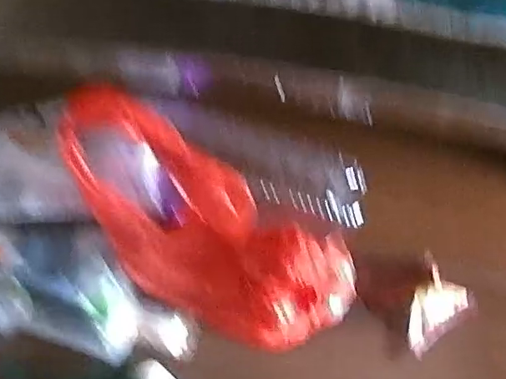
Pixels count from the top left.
object length the orange bag seen at 268,286 ... 20cm
